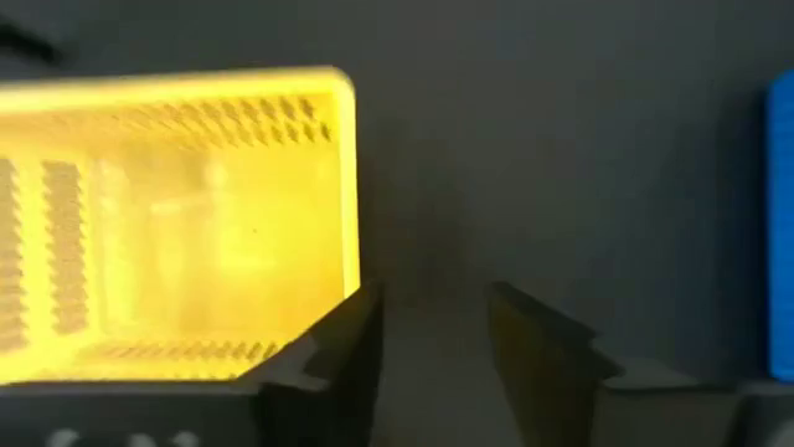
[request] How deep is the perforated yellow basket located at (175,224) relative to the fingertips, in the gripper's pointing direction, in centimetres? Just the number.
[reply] 8.5
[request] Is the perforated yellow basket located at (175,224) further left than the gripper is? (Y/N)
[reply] Y
